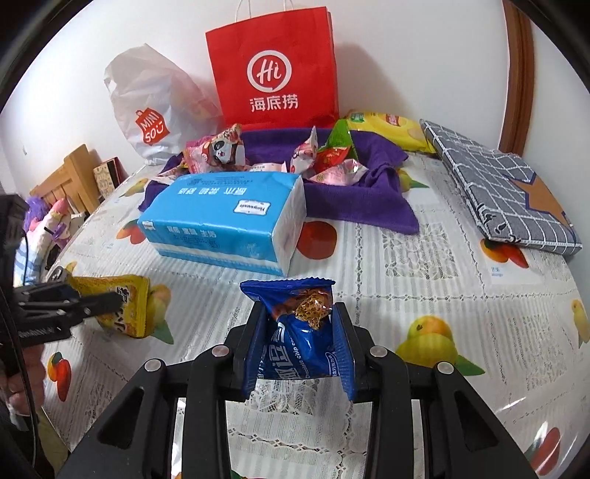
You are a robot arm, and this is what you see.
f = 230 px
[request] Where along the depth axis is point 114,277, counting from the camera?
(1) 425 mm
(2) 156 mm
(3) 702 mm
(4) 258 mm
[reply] (2) 156 mm
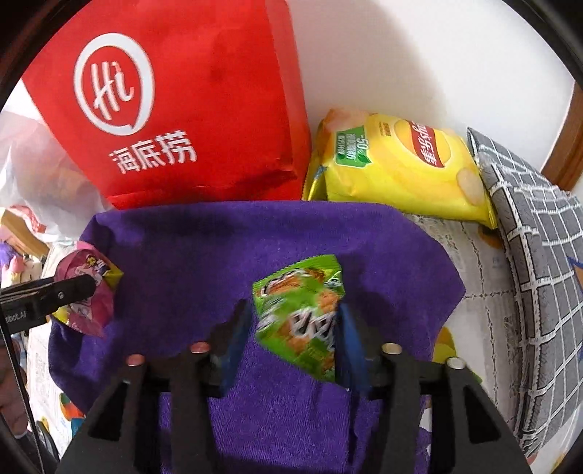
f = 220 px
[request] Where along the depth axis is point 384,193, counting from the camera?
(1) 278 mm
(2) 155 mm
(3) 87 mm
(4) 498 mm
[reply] (2) 155 mm
